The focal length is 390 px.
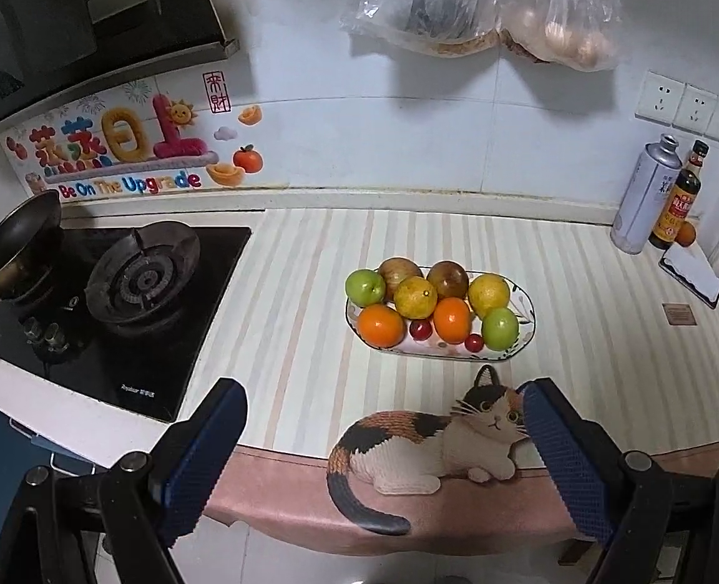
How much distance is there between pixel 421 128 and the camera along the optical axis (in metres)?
0.595

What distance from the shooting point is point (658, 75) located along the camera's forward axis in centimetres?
40.9

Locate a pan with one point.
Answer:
(15, 241)

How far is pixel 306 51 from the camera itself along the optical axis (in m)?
0.506

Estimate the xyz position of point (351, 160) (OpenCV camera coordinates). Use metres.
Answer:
(-0.017, -0.237, 0.664)

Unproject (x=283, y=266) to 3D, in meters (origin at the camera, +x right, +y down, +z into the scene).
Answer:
(-0.133, -0.044, 0.655)

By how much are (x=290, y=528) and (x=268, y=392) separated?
18.8 centimetres

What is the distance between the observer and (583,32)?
0.331 meters

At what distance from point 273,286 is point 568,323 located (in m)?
0.482

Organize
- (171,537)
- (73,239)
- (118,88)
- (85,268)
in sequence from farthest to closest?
(73,239) → (85,268) → (118,88) → (171,537)

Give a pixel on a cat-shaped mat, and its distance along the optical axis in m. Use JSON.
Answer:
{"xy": [430, 443], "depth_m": 0.444}

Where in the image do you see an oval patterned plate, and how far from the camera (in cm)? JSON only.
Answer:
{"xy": [527, 316], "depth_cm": 52.4}

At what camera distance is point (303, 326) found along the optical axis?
573 mm

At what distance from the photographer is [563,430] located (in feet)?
0.276

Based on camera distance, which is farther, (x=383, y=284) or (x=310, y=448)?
(x=383, y=284)

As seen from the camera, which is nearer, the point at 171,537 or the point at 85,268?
the point at 171,537

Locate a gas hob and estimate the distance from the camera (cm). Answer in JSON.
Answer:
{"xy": [131, 287], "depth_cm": 61.9}

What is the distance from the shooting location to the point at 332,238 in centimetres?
69.0

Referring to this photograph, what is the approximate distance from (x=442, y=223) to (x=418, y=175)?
100 mm

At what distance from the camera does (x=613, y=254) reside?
617 mm

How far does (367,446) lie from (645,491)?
0.423 meters
